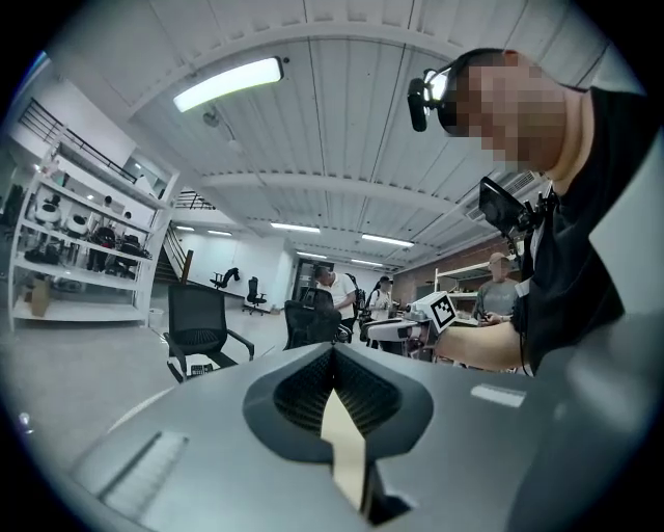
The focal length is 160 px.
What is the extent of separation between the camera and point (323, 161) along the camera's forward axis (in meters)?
2.009

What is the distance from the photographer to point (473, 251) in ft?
8.688

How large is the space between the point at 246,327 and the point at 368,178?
3.962 metres

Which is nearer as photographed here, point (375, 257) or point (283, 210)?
point (283, 210)

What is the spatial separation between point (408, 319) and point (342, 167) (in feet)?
7.636

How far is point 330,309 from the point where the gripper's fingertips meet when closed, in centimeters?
116.4

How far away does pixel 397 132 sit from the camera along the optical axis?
1.334m

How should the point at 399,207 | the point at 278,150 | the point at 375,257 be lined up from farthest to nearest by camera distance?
the point at 375,257
the point at 399,207
the point at 278,150

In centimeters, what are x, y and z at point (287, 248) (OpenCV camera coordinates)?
(-135.0, -51.6, 475.8)

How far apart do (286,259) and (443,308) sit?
15.550 ft

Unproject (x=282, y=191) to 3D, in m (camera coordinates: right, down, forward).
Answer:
(-0.975, -1.483, 2.905)

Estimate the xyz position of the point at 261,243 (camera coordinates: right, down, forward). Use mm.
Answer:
(-2140, -673, 4581)

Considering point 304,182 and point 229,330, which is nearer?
point 229,330

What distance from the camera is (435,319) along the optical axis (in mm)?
281

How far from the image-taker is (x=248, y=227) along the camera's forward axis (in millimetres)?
4252

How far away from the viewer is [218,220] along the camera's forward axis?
13.587 feet

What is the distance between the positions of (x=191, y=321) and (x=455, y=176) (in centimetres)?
327.6

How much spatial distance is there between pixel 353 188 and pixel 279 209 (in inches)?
83.78

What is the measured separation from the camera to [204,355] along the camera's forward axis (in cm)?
92.1

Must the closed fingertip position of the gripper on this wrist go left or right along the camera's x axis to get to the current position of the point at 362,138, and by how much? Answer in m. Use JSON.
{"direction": "right", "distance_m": 0.359}

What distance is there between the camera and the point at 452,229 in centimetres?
291.0

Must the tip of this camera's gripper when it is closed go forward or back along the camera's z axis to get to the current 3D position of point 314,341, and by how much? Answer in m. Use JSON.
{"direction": "forward", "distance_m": 1.145}

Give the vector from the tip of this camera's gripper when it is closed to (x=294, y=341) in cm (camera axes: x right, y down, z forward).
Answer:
(-35.2, 65.0, 123.7)

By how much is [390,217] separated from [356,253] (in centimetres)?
165.3

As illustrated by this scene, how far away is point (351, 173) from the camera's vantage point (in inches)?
84.44

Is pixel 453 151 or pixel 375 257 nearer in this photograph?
pixel 453 151

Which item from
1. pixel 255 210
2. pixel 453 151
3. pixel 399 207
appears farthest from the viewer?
pixel 255 210
